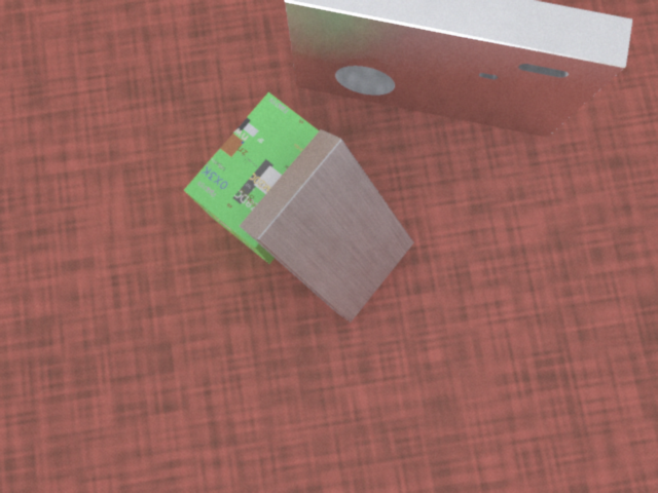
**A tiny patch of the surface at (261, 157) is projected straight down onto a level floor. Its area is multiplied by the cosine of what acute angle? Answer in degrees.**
0°.

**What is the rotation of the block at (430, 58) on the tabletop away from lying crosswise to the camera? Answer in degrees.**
12°.

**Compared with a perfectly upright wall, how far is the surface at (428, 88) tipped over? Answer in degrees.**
0°.

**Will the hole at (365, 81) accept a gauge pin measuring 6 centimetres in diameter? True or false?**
False.

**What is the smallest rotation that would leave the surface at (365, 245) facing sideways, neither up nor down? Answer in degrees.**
35°.

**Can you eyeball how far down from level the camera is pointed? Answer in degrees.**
81°.

